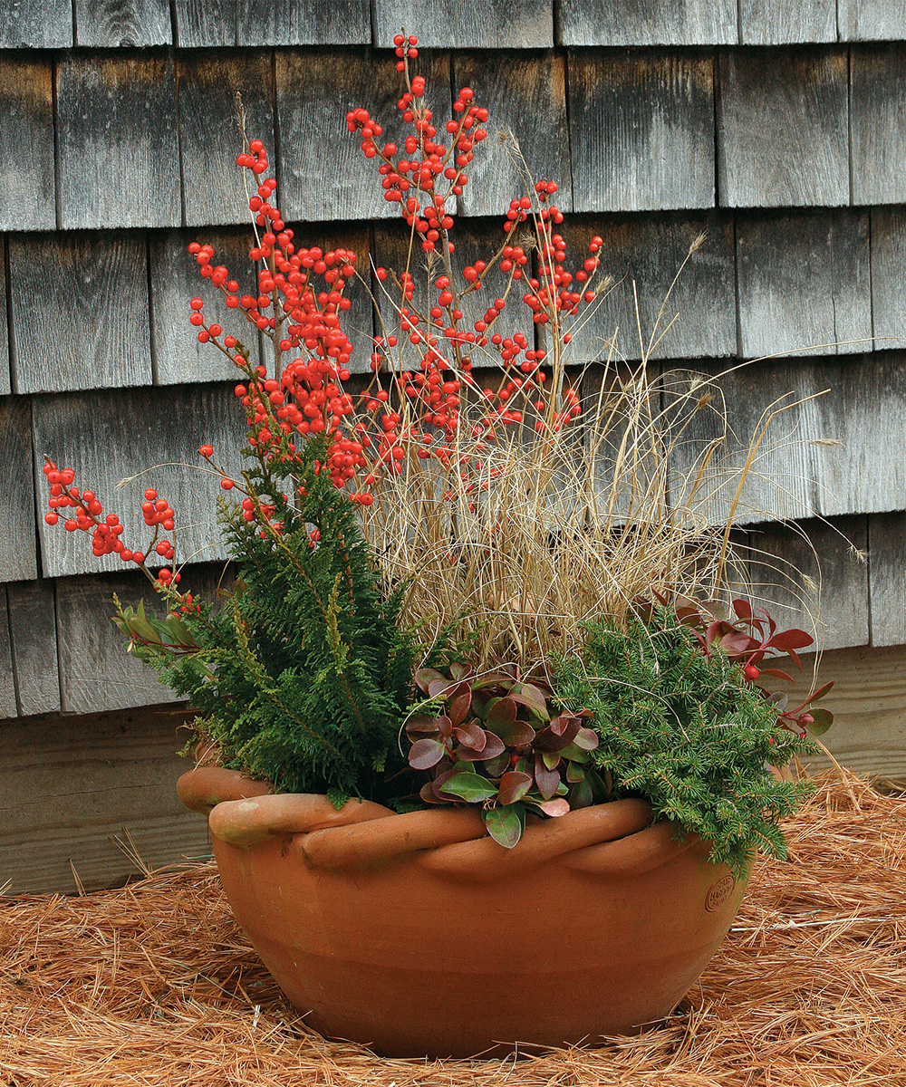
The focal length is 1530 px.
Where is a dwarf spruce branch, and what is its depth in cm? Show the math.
Location: (687, 734)
Opposite edges: (589, 627), (785, 855)
Size in the image = sqrt((785 - 589)^2 + (855 - 627)^2) = 301 px
True size: about 22.6 cm
Depth = focal length * true size / size in the image = 1530 * 22.6 / 301 = 114.9 cm
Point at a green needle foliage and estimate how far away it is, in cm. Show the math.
Location: (292, 641)
Opposite edges: (272, 458), (311, 792)
Size in the image = sqrt((311 - 272)^2 + (792 - 458)^2) = 336 px
True size: about 25.6 cm
Depth = focal length * true size / size in the image = 1530 * 25.6 / 336 = 116.6 cm
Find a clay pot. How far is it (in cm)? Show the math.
Location: (466, 915)
Opposite edges: (226, 889), (714, 946)
Size in the image = sqrt((714 - 226)^2 + (946 - 889)^2) = 491 px
True size: about 36.2 cm
Depth = focal length * true size / size in the image = 1530 * 36.2 / 491 = 112.8 cm
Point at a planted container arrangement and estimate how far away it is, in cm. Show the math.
Location: (464, 636)
Opposite edges: (402, 43), (540, 1039)
Size in the image = sqrt((540 - 402)^2 + (1039 - 43)^2) = 1006 px
True size: about 78.1 cm
Depth = focal length * true size / size in the image = 1530 * 78.1 / 1006 = 118.8 cm
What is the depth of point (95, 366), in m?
1.519
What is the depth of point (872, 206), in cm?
169.8
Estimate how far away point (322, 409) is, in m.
1.293
